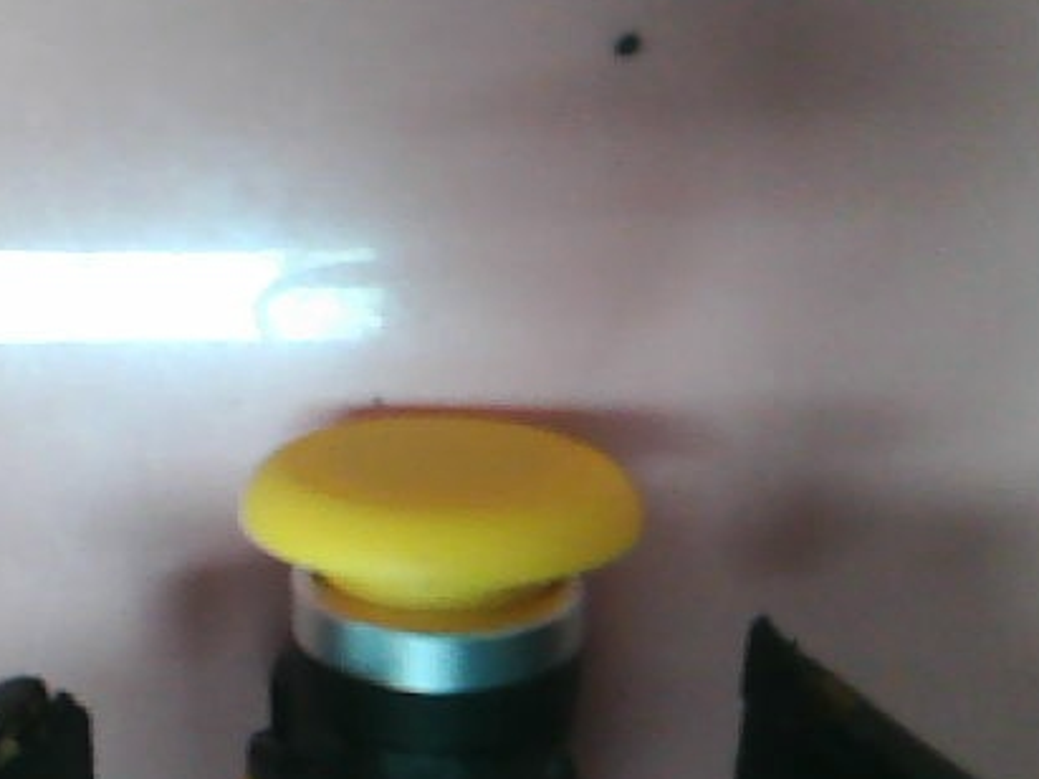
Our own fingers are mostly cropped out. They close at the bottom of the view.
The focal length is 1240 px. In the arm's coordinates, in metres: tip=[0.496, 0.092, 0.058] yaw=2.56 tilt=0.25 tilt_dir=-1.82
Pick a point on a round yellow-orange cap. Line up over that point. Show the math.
Round yellow-orange cap: pixel (420, 512)
Going straight down, the gripper lands at: (414, 762)
Offset right in the image ~ 0.001 m
Offset up in the image ~ 0.024 m
Image right, in the arm's axes = (cos(yaw), sin(yaw)) = (cos(2.56), sin(2.56)) = (-0.836, 0.549)
Image up, in the arm's axes = (-sin(yaw), cos(yaw)) = (-0.549, -0.836)
Move = offset right * image right + offset up * image up = 0.001 * (-0.836, 0.549) + 0.024 * (-0.549, -0.836) = (-0.014, -0.020) m
Goal = tip + move = (0.496, 0.092) + (-0.014, -0.020) = (0.482, 0.072) m
Length of the move = sqrt((-0.014)**2 + (-0.020)**2) = 0.024 m
Lined up before the move (within 0.02 m)? 0.024 >= 0.02, so no
